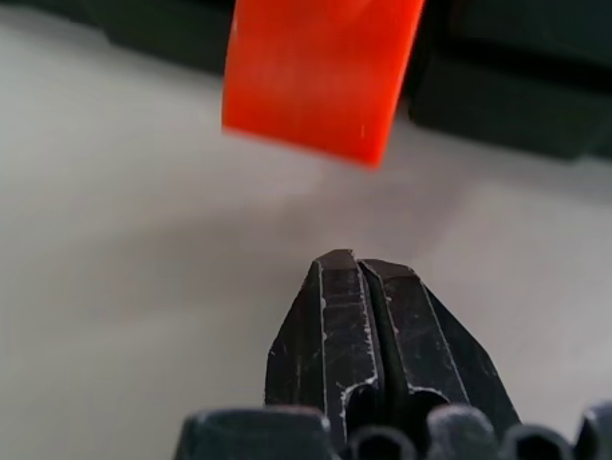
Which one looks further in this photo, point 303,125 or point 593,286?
point 593,286

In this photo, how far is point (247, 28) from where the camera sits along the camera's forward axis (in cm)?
7.4

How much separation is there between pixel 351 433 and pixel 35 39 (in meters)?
0.131

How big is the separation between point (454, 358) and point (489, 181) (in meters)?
0.066

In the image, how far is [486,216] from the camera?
0.118m

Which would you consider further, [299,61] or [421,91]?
[421,91]

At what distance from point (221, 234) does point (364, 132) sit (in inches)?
1.92

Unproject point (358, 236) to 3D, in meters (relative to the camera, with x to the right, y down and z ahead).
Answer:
(0.011, 0.001, 0.113)

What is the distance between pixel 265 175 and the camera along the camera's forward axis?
0.122m

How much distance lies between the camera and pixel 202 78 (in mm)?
135

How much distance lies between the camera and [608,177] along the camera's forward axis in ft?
0.411

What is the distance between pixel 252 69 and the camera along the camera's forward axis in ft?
0.253

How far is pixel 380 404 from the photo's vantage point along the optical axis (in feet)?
0.212

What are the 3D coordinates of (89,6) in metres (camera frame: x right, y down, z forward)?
(-0.050, -0.052, 0.125)

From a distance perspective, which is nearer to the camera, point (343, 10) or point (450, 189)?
point (343, 10)

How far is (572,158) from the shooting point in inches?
4.85

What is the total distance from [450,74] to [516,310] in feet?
0.162

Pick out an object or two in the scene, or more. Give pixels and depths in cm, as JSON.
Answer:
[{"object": "latch", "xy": [327, 44], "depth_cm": 7.4}]
